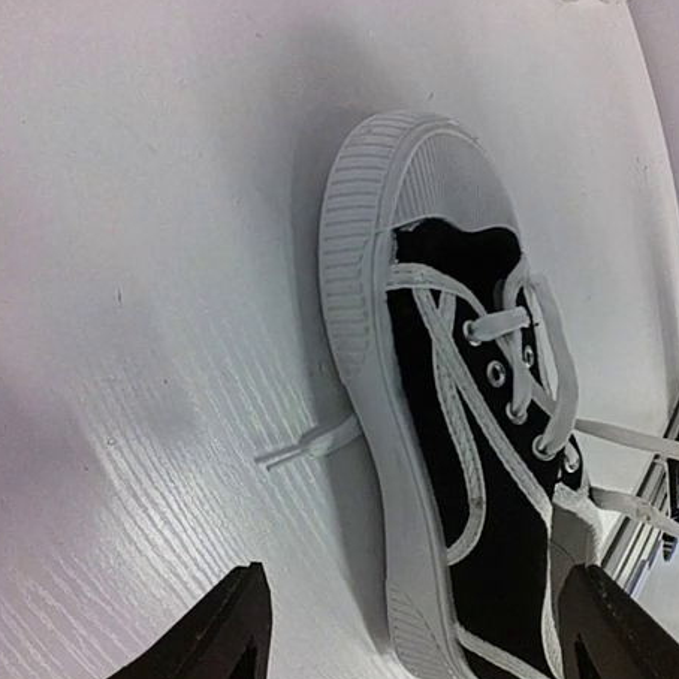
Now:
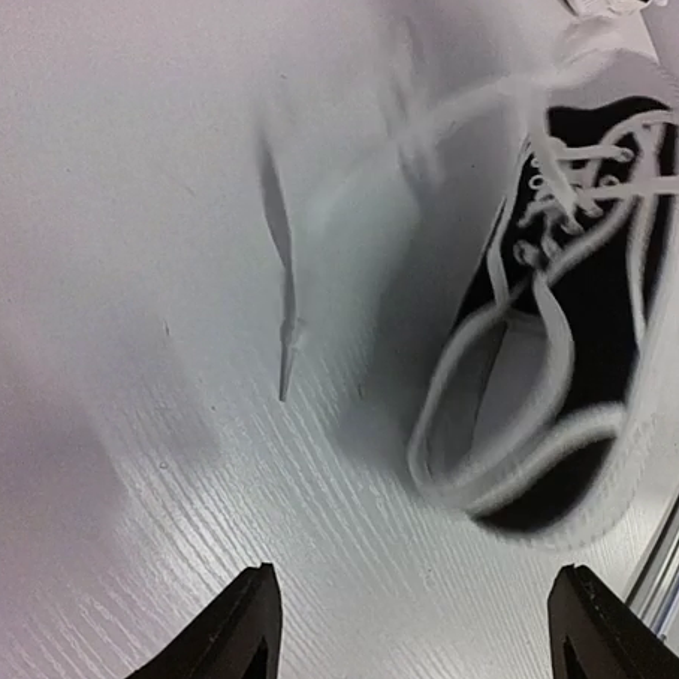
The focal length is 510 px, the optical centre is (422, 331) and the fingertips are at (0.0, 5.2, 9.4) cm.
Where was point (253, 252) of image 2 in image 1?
[215, 213]
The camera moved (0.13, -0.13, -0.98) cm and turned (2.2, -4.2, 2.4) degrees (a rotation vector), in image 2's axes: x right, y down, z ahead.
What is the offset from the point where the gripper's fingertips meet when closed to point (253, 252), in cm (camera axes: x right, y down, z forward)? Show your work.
Match in image 1: (215, 213)
Lens distortion: too large to triangulate
Estimated depth ≈ 16.4 cm
Right of the camera ≈ -5.7 cm
Down from the camera ≈ -2.7 cm
Offset = (right, down, depth) − fingertips = (-5.7, -2.7, 16.4) − (0.0, 5.2, 9.4) = (-5.7, -7.9, 7.0) cm
Between the fingers? no
